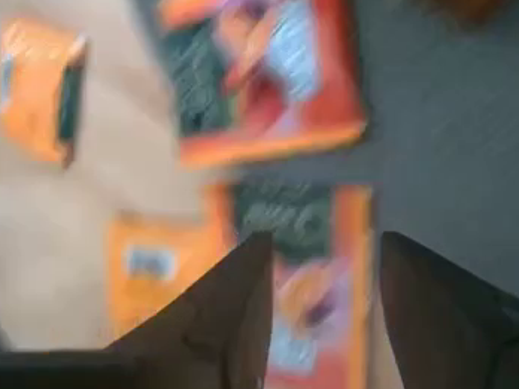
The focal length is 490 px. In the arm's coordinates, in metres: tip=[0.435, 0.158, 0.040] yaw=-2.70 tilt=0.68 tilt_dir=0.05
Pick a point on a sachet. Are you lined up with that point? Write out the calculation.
Sachet: at (310, 257)
Where the gripper would land if lowered straight down: (410, 217)
Offset right in the image: about -0.034 m
Offset up in the image: about -0.018 m
Image right, in the arm's axes = (cos(yaw), sin(yaw)) = (cos(-2.70), sin(-2.70)) = (-0.904, -0.427)
Image up, in the arm's axes = (-sin(yaw), cos(yaw)) = (0.427, -0.904)
Move = offset right * image right + offset up * image up = -0.034 * (-0.904, -0.427) + (-0.018) * (0.427, -0.904) = (0.023, 0.031) m
Target = tip + move = (0.435, 0.158) + (0.023, 0.031) = (0.458, 0.189) m
Distance to move = sqrt(0.023^2 + 0.031^2) = 0.039 m
Lined up (within 0.02 m)? 0.039 >= 0.02, so no
